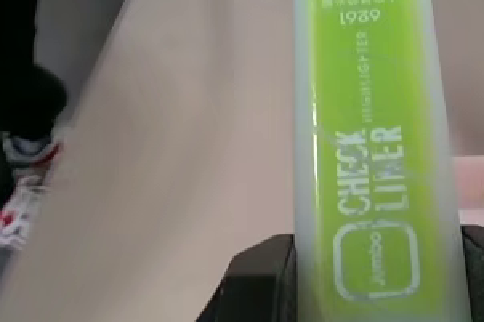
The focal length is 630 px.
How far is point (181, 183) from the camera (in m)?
0.21
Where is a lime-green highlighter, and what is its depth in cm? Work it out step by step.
Location: (369, 305)
Edges: (298, 268), (465, 268)
Size in the image = 465 - 298 = 167 px
True size: about 2.4 cm
Depth = focal length * true size / size in the image = 630 * 2.4 / 167 = 9.1 cm
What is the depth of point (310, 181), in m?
0.10
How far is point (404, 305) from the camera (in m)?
0.09
